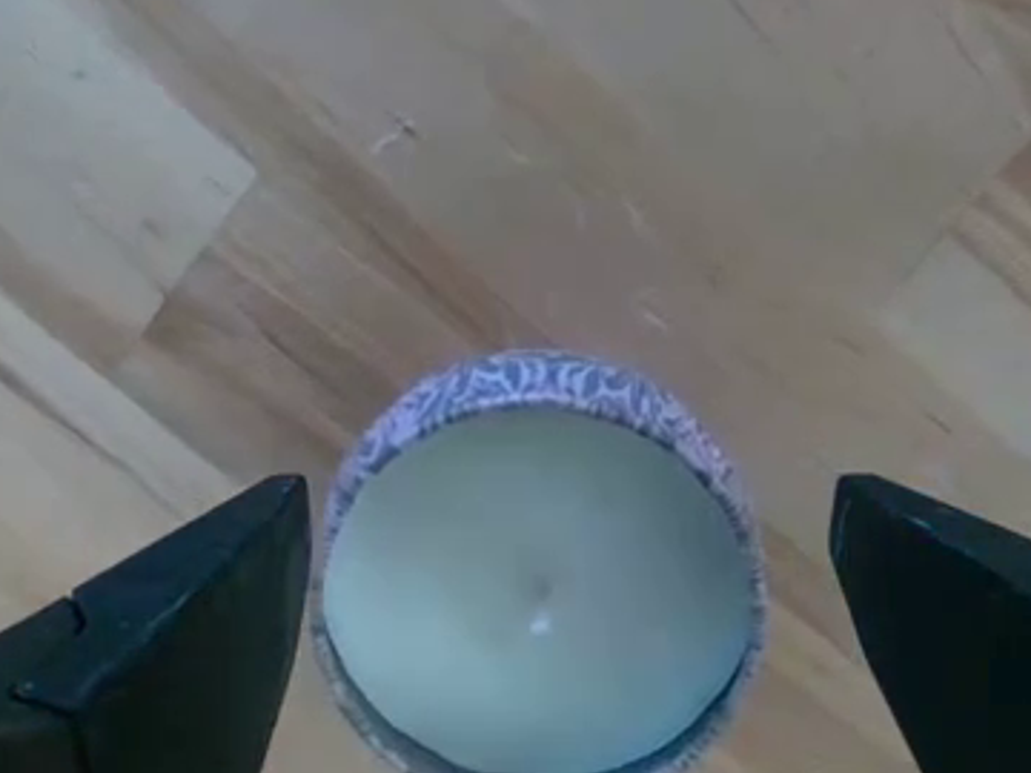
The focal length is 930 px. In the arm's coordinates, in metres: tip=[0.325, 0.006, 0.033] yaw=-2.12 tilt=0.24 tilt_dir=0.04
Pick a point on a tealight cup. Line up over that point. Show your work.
Tealight cup: at (542, 588)
Spot straight below the gripper: (591, 506)
Error right in the image ≈ -0.005 m
Error up in the image ≈ -0.009 m
Image right, in the arm's axes = (cos(yaw), sin(yaw)) = (cos(-2.12), sin(-2.12)) = (-0.522, -0.853)
Image up, in the arm's axes = (-sin(yaw), cos(yaw)) = (0.853, -0.522)
Move = error right × image right + error up × image up = -0.005 × (-0.522, -0.853) + (-0.009) × (0.853, -0.522) = (-0.005, 0.009) m
Target = tip + move = (0.325, 0.006) + (-0.005, 0.009) = (0.320, 0.015) m
Distance to move = √((-0.005)² + 0.009²) = 0.010 m
Lined up before moving (within 0.02 m)? 0.010 < 0.02, so yes
